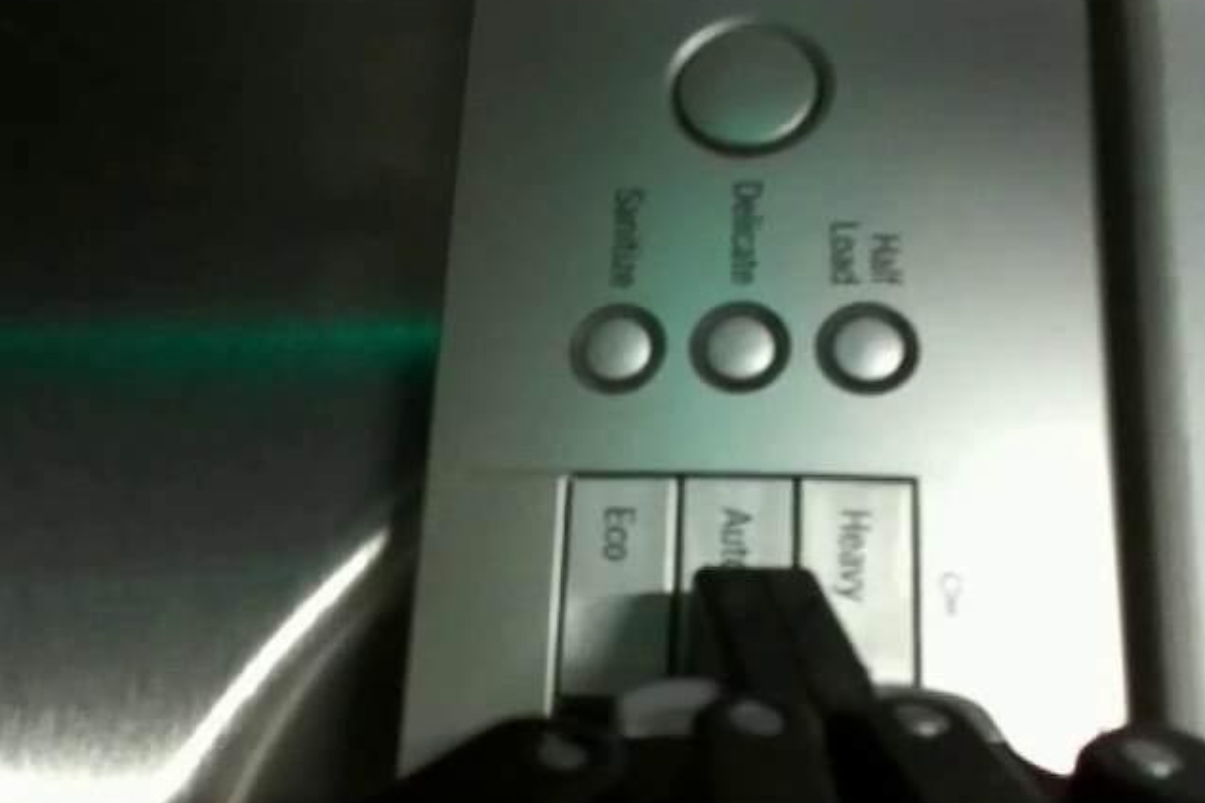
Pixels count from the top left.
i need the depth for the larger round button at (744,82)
20.3 centimeters
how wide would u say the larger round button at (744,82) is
2.1 centimeters
